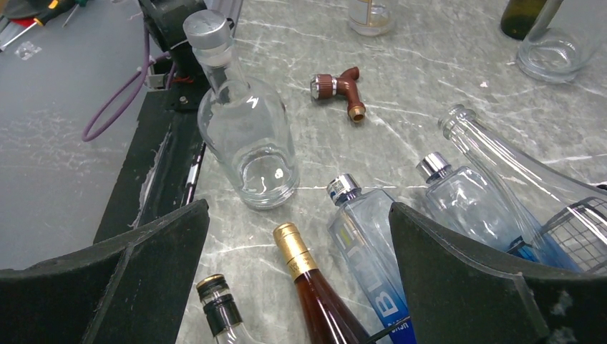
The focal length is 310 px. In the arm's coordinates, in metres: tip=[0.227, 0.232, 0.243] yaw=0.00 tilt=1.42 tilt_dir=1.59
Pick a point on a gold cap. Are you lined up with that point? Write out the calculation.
Gold cap: pixel (287, 238)
Going straight down, the gripper lands at: (319, 288)
Error right in the picture ≈ -0.034 m
Error up in the picture ≈ 0.052 m
Picture right, in the arm's axes = (cos(yaw), sin(yaw)) = (cos(0.00), sin(0.00)) = (1.000, 0.000)
Picture up, in the arm's axes = (-sin(yaw), cos(yaw)) = (0.000, 1.000)
Move = error right × picture right + error up × picture up = -0.034 × (1.000, 0.000) + 0.052 × (0.000, 1.000) = (-0.034, 0.052) m
Goal = tip + move = (0.227, 0.232) + (-0.034, 0.052) = (0.193, 0.284) m
Distance to move = √((-0.034)² + 0.052²) = 0.062 m
Lined up (within 0.02 m)? 0.062 ≥ 0.02, so no
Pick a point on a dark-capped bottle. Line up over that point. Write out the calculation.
Dark-capped bottle: pixel (228, 330)
Going straight down, the gripper lands at: (319, 288)
Error right in the picture ≈ -0.081 m
Error up in the picture ≈ -0.039 m
Picture right, in the arm's axes = (cos(yaw), sin(yaw)) = (cos(0.00), sin(0.00)) = (1.000, 0.000)
Picture up, in the arm's axes = (-sin(yaw), cos(yaw)) = (0.000, 1.000)
Move = error right × picture right + error up × picture up = -0.081 × (1.000, 0.000) + (-0.039) × (0.000, 1.000) = (-0.081, -0.039) m
Goal = tip + move = (0.227, 0.232) + (-0.081, -0.039) = (0.146, 0.193) m
Distance to move = √((-0.081)² + (-0.039)²) = 0.090 m
Lined up to begin with (within 0.02 m)? 0.090 ≥ 0.02, so no
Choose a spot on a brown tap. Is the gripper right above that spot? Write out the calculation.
Brown tap: pixel (327, 85)
Going straight down, the gripper lands at: (319, 288)
Error right in the picture ≈ 0.015 m
Error up in the picture ≈ 0.297 m
Picture right, in the arm's axes = (cos(yaw), sin(yaw)) = (cos(0.00), sin(0.00)) = (1.000, 0.000)
Picture up, in the arm's axes = (-sin(yaw), cos(yaw)) = (0.000, 1.000)
Move = error right × picture right + error up × picture up = 0.015 × (1.000, 0.000) + 0.297 × (0.000, 1.000) = (0.015, 0.297) m
Goal = tip + move = (0.227, 0.232) + (0.015, 0.297) = (0.242, 0.529) m
Distance to move = √(0.015² + 0.297²) = 0.297 m
Lined up (within 0.02 m)? 0.297 ≥ 0.02, so no
